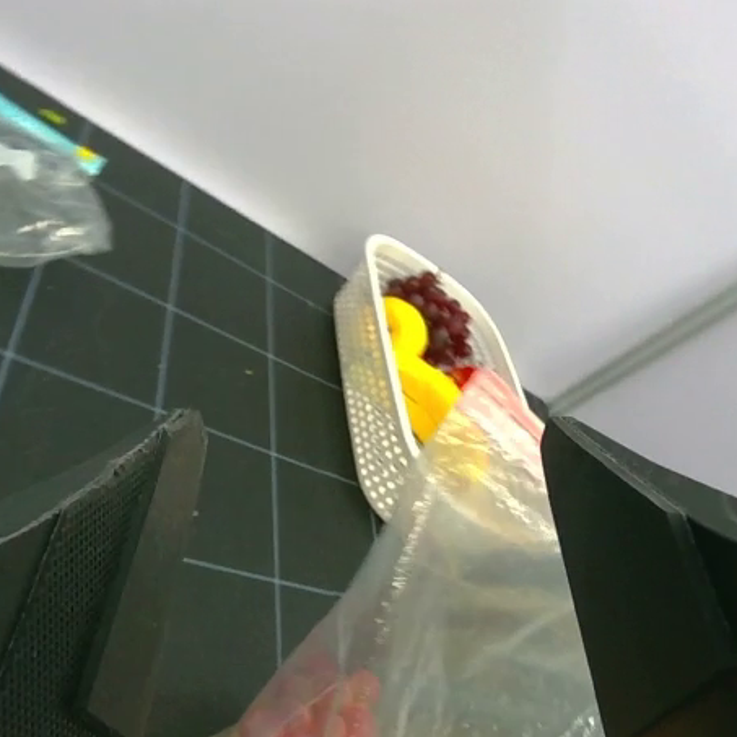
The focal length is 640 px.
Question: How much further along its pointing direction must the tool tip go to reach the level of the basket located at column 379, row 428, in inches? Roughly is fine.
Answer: 9 in

